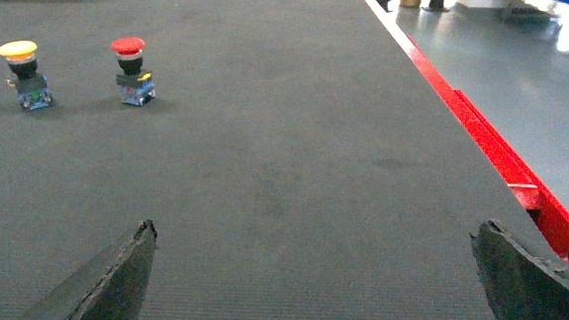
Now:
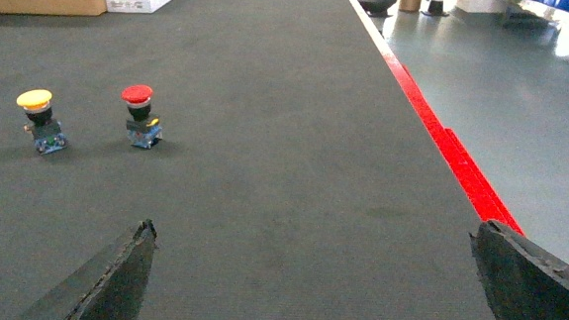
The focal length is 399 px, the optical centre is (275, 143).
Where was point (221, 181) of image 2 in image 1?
[216, 135]
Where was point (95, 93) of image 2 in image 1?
[86, 58]
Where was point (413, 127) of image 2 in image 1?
[420, 89]
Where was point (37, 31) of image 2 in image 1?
[29, 6]
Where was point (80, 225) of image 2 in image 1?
[63, 174]
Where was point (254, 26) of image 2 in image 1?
[254, 2]
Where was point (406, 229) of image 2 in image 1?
[416, 179]
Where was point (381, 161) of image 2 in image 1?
[387, 119]
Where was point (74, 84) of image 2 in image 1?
[65, 51]
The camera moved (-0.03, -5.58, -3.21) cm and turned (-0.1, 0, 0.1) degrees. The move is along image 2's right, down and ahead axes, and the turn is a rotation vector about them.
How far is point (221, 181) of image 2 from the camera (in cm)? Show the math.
Match in image 1: (216, 135)
Lens distortion: small
Corrected for the turn = (216, 135) rotated by (0.1, 0, -0.1) degrees = (216, 134)
Parallax in y = 134 - 181 = -47 px
Pixels from centre = 134 - 143 = -9 px
Depth = (focal length · move down - pixels from centre · move ahead) / parallax = (399 · (-5.58) - (-9) · (-3.21)) / (-47) = (-2226.42 - 28.89) / (-47) = -2255.31 / (-47) = 48.0 cm
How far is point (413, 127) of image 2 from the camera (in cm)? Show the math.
Match in image 1: (420, 89)
Lens distortion: small
Corrected for the turn = (420, 89) rotated by (0.1, 0, -0.1) degrees = (420, 88)
Parallax in y = 88 - 127 = -39 px
Pixels from centre = 88 - 143 = -55 px
Depth = (focal length · move down - pixels from centre · move ahead) / parallax = (399 · (-5.58) - (-55) · (-3.21)) / (-39) = (-2226.42 - 176.55) / (-39) = -2402.97 / (-39) = 61.6 cm
